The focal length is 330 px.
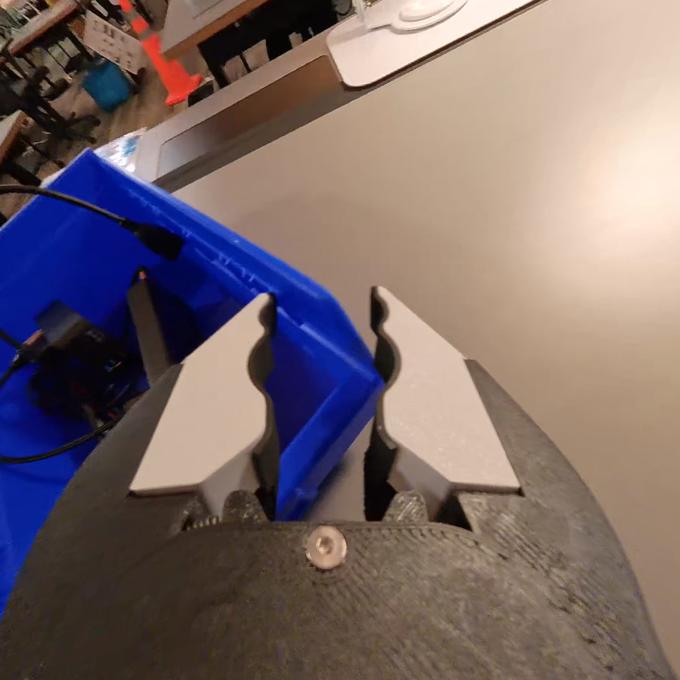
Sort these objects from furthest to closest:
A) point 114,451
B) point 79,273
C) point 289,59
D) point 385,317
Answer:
1. point 289,59
2. point 79,273
3. point 385,317
4. point 114,451

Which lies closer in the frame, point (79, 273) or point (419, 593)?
point (419, 593)

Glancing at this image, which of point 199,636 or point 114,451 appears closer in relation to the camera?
point 199,636

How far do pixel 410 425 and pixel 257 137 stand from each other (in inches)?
15.82

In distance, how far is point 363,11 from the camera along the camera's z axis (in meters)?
0.360

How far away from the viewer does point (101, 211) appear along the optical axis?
0.685 ft

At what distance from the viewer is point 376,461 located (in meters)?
0.180

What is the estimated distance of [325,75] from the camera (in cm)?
37.5

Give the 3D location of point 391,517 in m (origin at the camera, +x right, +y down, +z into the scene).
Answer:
(0.009, 0.031, 0.059)

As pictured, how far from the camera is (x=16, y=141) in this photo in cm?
180.5

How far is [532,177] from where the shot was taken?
22.6cm

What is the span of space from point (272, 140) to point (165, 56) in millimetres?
1347

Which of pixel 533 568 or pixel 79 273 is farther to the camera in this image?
pixel 79 273

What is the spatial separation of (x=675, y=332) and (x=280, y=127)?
0.382 meters

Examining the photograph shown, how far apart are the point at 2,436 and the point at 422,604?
29.9cm

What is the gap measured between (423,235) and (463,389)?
0.176 metres

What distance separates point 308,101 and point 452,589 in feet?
1.455

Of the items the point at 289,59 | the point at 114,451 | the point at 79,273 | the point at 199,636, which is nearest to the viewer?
the point at 199,636

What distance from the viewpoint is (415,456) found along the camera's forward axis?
0.070 metres

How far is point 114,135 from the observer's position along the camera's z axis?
2.902m

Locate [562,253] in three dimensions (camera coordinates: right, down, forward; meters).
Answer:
(0.132, -0.052, 0.198)

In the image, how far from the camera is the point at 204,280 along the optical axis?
27.9cm

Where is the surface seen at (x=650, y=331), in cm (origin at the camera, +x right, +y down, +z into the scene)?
(15.3, -0.5, 16.8)
